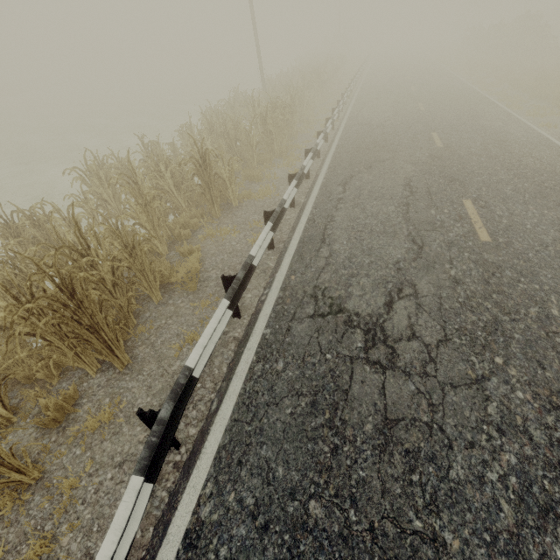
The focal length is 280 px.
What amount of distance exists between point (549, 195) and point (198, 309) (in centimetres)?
814

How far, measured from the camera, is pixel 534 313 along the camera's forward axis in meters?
3.91

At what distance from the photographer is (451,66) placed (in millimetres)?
28062

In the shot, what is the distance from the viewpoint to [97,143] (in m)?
18.3

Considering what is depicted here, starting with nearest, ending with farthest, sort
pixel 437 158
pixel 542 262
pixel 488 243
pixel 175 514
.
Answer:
1. pixel 175 514
2. pixel 542 262
3. pixel 488 243
4. pixel 437 158

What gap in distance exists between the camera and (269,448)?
298cm

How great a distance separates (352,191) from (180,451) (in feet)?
22.7

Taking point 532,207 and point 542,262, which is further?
point 532,207

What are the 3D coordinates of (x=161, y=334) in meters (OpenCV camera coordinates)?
(-1.94, 0.90, 4.59)

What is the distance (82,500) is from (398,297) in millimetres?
4664

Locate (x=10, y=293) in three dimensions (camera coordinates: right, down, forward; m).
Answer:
(-2.97, 0.15, 3.10)

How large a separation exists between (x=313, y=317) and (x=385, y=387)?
4.64ft

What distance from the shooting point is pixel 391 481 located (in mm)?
2631

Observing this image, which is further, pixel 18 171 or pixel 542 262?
pixel 18 171

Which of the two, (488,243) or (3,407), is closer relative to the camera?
(3,407)

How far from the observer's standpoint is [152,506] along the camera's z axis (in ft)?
9.25

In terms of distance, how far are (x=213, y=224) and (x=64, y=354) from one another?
4304 mm

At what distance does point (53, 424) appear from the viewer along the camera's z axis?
3529mm

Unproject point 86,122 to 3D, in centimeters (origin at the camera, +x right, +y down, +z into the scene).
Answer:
(-1741, -1411, 2516)

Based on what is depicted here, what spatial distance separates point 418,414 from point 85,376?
449cm

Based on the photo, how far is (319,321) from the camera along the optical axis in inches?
167

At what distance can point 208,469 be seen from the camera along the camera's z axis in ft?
9.58

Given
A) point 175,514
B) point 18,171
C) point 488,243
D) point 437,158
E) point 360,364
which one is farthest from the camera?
point 18,171
